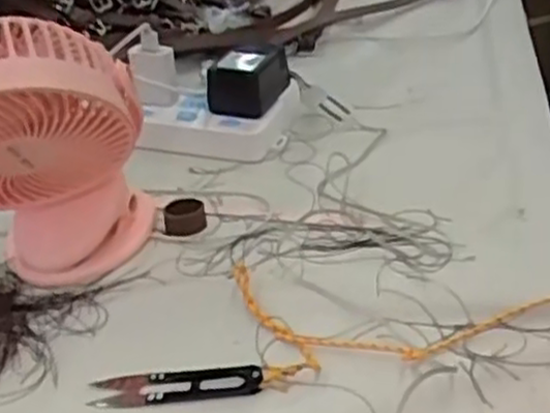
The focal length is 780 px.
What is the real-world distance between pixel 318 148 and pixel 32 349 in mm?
295

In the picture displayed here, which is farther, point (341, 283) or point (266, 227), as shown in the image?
point (266, 227)

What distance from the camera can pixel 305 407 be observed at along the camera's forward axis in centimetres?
44.4

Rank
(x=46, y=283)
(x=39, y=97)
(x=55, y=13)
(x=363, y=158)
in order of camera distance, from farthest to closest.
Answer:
(x=55, y=13), (x=363, y=158), (x=46, y=283), (x=39, y=97)

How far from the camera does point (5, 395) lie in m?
0.463

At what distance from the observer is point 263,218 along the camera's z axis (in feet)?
1.911

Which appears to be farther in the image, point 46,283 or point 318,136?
point 318,136

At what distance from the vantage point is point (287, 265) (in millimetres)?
527

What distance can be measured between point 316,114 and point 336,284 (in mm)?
228

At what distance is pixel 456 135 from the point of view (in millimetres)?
671

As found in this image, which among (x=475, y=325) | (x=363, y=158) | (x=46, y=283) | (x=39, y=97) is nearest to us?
(x=39, y=97)

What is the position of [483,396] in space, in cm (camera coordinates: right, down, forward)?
(11.8, 10.8, 44.0)

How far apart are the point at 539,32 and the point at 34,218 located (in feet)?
5.594

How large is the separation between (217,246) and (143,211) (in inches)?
2.68

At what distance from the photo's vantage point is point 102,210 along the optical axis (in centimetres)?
56.0

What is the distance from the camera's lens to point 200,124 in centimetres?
65.4

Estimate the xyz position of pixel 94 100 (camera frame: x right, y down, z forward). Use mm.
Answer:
(-102, -59, 443)

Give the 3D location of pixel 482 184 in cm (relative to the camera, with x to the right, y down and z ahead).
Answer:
(16.2, -1.7, 61.1)

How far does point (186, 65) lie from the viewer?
788 millimetres

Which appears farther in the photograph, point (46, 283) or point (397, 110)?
point (397, 110)

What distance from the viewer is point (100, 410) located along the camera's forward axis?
1.474 ft

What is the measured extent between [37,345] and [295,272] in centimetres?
17.1

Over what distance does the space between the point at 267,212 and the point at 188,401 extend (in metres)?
0.182
